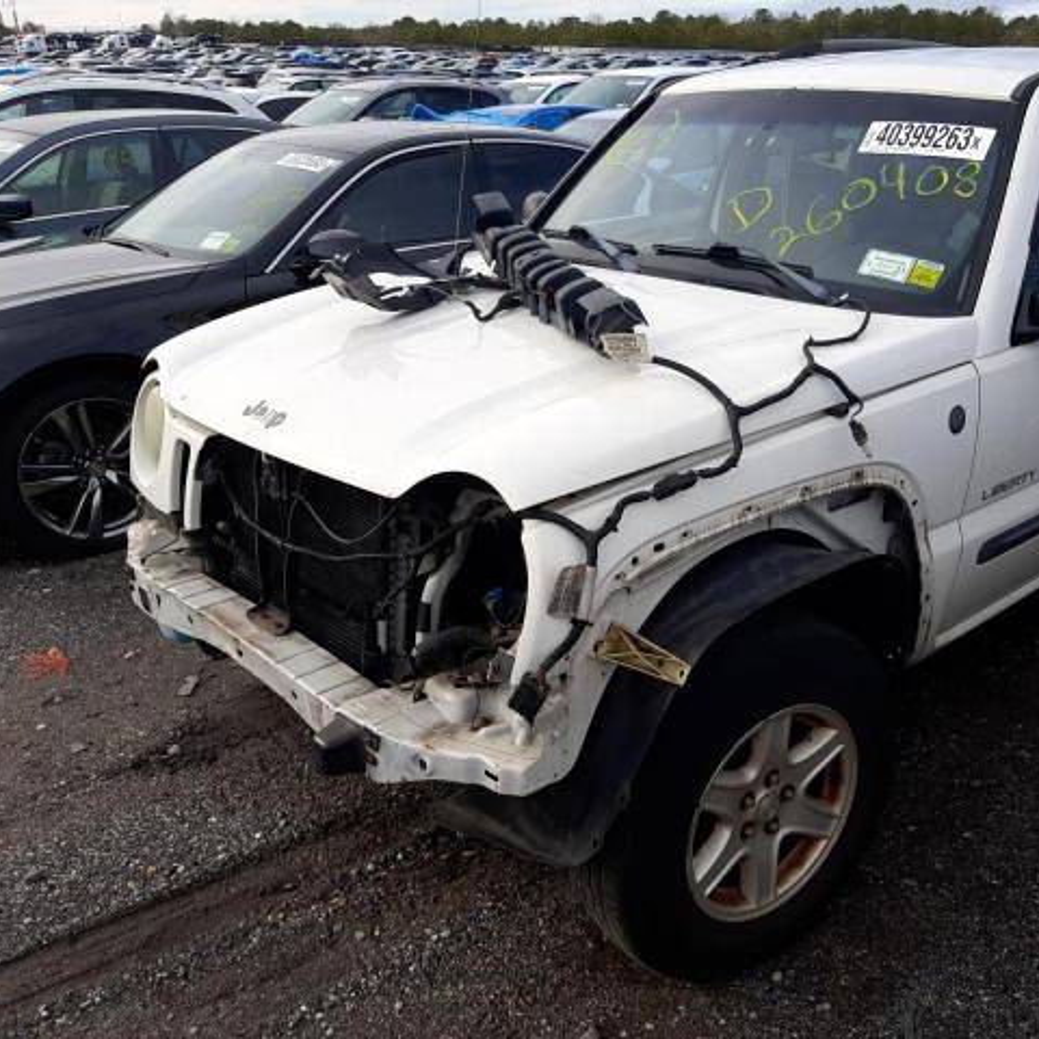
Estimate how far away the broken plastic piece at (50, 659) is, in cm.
421.1
